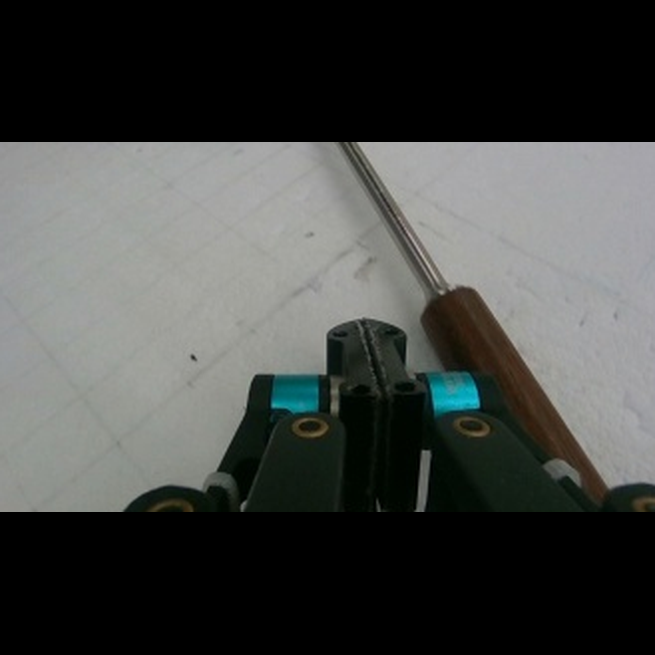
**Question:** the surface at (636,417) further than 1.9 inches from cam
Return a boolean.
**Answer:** true

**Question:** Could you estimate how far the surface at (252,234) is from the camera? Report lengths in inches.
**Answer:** 6.0 inches.

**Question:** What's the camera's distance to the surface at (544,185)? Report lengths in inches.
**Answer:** Its depth is about 6.2 inches.

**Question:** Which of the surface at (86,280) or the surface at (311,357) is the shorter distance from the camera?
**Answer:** That's the surface at (311,357).

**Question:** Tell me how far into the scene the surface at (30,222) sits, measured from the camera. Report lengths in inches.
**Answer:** Depth: 6.4 inches.

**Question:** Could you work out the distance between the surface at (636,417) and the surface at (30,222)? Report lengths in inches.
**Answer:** They're about 8.1 inches apart.

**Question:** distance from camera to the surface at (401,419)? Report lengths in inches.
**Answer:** It's roughly 2.9 inches from the lens.

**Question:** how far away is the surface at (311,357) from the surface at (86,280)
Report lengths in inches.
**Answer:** Roughly 3.3 inches.

